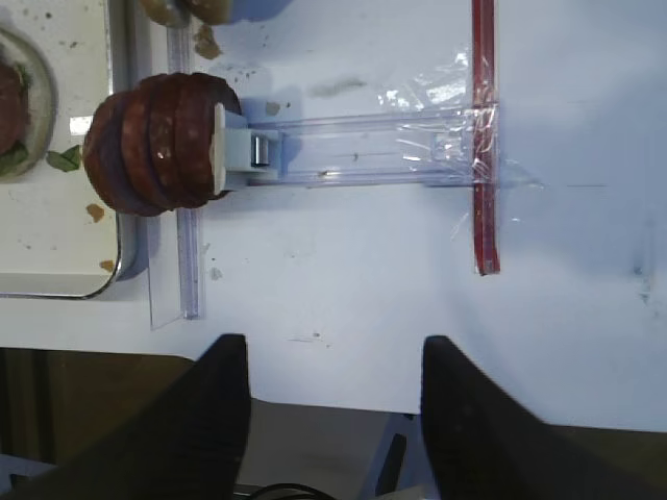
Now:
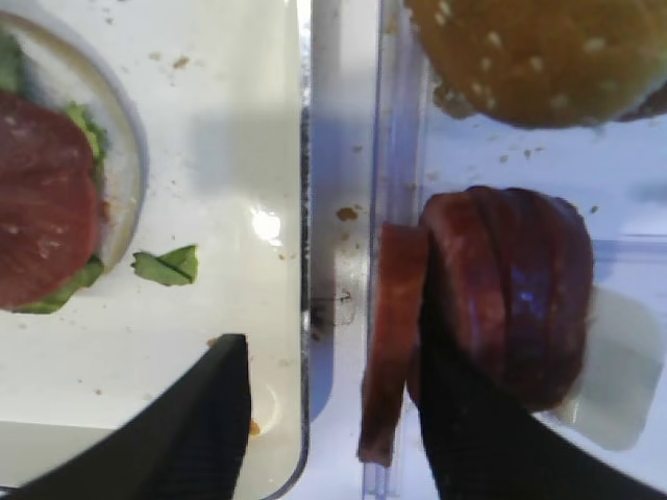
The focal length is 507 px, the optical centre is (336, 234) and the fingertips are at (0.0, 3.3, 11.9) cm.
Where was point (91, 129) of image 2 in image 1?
[21, 72]
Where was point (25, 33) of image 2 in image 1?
[2, 34]
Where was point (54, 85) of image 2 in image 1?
[10, 55]
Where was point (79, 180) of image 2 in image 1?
[13, 97]
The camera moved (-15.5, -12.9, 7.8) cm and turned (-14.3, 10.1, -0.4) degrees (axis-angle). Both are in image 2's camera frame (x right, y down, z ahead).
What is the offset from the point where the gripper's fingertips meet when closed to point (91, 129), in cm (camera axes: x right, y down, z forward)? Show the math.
Same point in image 1: (21, 72)
Lens distortion: small
With the camera's turn undone = (21, 72) rotated by (14.3, -10.1, 0.4) degrees = (-176, -127)
Disparity in x = -176 - 91 = -267 px
Pixels from centre = -176 - 336 = -512 px
Depth = (focal length * move right - pixels from centre * move ahead) / disparity = (507 * (-15.5) - (-512) * 7.8) / (-267) = (-7858.5 - (-3993.6)) / (-267) = -3864.9 / (-267) = 14.5 cm
Right of the camera = (x - centre x) * depth / focal length = (91 - 336) * 14.5 / 507 = -7.0 cm
Down from the camera = (y - centre y) * depth / focal length = (129 - 234) * 14.5 / 507 = -3.0 cm
From the fingertips = (right, down, depth) - fingertips = (-7.0, -3.0, 14.5) - (0.0, 3.3, 11.9) = (-7.0, -6.3, 2.6) cm
Would closing now pinch that exact spot? no
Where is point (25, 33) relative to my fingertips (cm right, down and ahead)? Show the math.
Same point in image 1: (2, 34)
Lens distortion: small
With the camera's turn undone = (2, 34) rotated by (14.3, -10.1, 0.4) degrees = (-217, -189)
Disparity in x = -217 - 25 = -242 px
Pixels from centre = -217 - 336 = -553 px
Depth = (focal length * move right - pixels from centre * move ahead) / disparity = (507 * (-15.5) - (-553) * 7.8) / (-242) = (-7858.5 - (-4313.4)) / (-242) = -3545.1 / (-242) = 14.6 cm
Right of the camera = (x - centre x) * depth / focal length = (25 - 336) * 14.6 / 507 = -9.0 cm
Down from the camera = (y - centre y) * depth / focal length = (33 - 234) * 14.6 / 507 = -5.8 cm
From the fingertips = (right, down, depth) - fingertips = (-9.0, -5.8, 14.6) - (0.0, 3.3, 11.9) = (-9.0, -9.1, 2.7) cm
Would closing now pinch that exact spot? no
